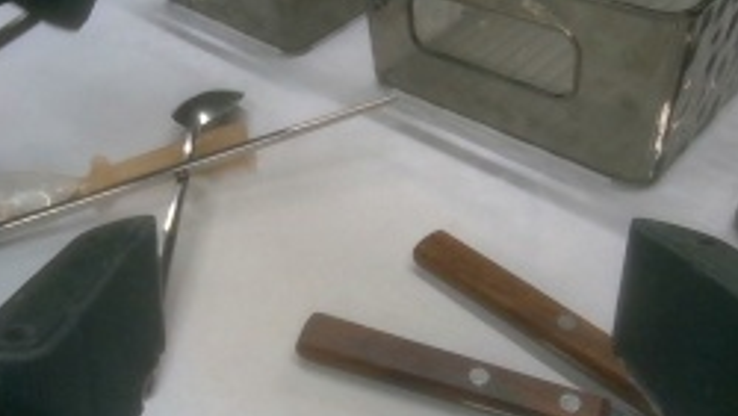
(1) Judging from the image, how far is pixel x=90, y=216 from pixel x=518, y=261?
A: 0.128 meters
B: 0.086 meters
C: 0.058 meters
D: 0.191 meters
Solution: D: 0.191 meters
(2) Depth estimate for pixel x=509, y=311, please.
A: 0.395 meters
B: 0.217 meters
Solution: B: 0.217 meters
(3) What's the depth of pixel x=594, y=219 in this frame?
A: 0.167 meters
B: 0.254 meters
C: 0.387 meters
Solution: B: 0.254 meters
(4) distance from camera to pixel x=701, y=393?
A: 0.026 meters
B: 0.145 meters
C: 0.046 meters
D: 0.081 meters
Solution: D: 0.081 meters
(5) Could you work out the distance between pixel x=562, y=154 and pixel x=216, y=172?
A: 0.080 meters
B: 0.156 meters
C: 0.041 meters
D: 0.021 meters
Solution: B: 0.156 meters
